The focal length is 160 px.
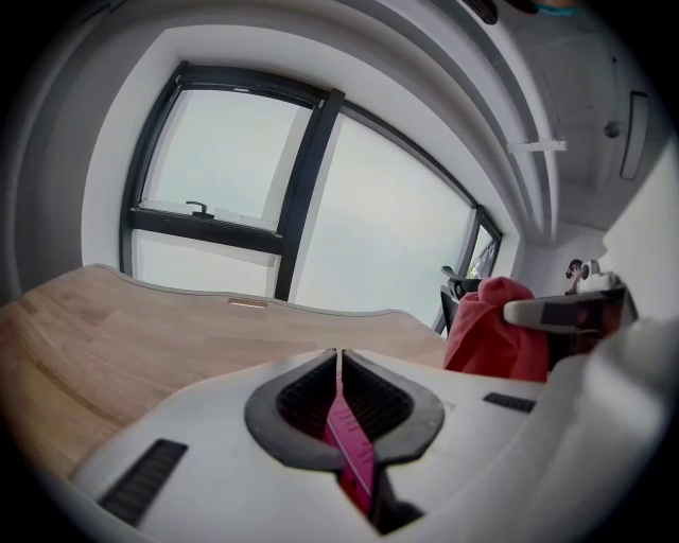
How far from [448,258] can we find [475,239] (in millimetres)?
459

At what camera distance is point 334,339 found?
1.291ft

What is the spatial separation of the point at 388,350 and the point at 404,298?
36.98 inches

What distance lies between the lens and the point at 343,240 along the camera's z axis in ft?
3.112

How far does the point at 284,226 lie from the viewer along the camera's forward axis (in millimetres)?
732

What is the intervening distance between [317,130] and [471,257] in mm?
1763

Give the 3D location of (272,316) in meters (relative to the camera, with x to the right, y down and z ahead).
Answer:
(-0.187, 0.125, 0.416)

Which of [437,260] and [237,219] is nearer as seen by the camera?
[237,219]

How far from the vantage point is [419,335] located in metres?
0.530

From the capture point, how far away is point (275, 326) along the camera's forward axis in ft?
1.248

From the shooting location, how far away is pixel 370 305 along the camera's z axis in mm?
1147

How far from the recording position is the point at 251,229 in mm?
710

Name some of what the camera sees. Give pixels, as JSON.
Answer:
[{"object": "cloth", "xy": [490, 331]}, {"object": "book", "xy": [349, 444]}]

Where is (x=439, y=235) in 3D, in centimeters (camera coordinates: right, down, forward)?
(86.1, -30.8, 122.9)

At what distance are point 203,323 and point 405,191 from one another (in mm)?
1263

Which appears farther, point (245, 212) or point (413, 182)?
point (413, 182)

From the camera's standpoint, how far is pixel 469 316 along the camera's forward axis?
0.496 ft

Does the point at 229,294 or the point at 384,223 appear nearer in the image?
the point at 229,294
